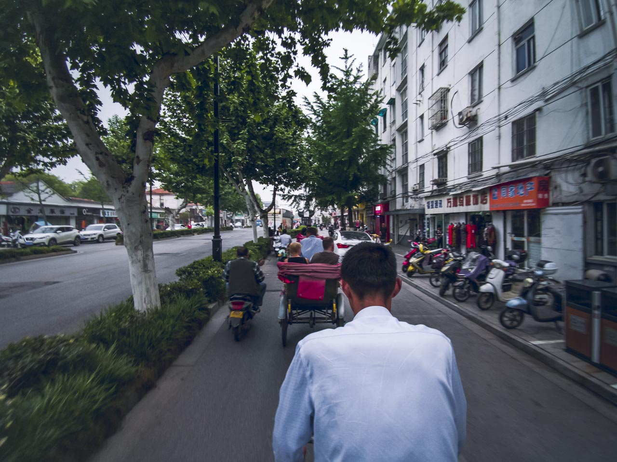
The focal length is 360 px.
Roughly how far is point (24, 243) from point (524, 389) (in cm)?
2915

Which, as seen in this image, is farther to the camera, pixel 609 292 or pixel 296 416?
pixel 609 292

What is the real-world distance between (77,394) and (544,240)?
1110 cm

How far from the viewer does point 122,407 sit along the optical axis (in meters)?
3.37

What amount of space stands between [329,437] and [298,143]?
18.1 m

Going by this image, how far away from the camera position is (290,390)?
4.17 feet

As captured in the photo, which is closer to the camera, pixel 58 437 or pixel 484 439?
pixel 58 437

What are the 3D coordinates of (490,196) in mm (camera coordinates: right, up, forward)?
(6482, 1219, 12781)

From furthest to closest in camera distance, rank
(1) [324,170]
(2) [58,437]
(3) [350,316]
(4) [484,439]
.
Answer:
(1) [324,170], (3) [350,316], (4) [484,439], (2) [58,437]

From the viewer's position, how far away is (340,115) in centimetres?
2577

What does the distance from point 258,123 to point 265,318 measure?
1131 centimetres

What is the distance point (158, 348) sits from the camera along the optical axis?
448 centimetres

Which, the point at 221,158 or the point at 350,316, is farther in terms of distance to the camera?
the point at 221,158

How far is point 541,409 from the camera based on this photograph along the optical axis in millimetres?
3648

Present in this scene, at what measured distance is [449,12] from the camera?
231 inches

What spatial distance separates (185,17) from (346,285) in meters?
5.25

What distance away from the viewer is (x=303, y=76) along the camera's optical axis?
7.31 metres

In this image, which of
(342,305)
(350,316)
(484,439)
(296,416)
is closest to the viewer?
(296,416)

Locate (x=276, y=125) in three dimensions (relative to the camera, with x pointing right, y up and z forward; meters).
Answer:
(-1.49, 4.91, 16.62)

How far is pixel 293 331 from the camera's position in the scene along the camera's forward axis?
6.39m

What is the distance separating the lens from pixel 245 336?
6.01 metres

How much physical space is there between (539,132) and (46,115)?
1808cm

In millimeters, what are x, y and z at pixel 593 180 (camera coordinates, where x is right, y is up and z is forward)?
(6421, 1142, 8094)
